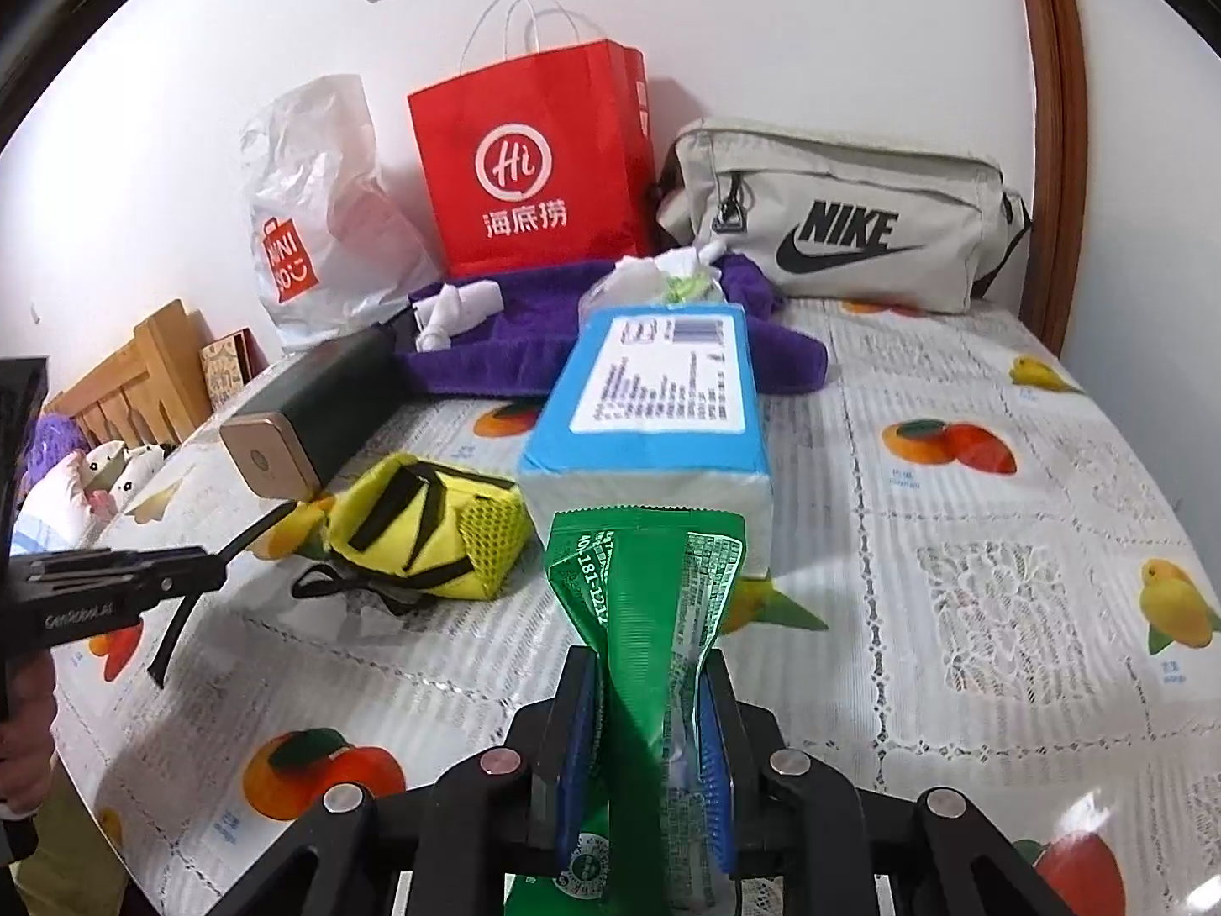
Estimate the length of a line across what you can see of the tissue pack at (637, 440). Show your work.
Real size: about 8.6 cm
Opposite edges: (528, 440), (763, 440)
Apparent size = 763 - 528 = 235 px
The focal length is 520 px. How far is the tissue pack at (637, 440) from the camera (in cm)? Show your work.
Distance from the camera = focal length * real size / apparent size = 520 * 8.6 / 235 = 19.0 cm
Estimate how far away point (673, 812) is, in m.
0.091
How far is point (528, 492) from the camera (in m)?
0.182
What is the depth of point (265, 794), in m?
0.141
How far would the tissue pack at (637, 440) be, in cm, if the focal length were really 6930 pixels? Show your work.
Distance from the camera = focal length * real size / apparent size = 6930 * 8.6 / 235 = 253.6 cm
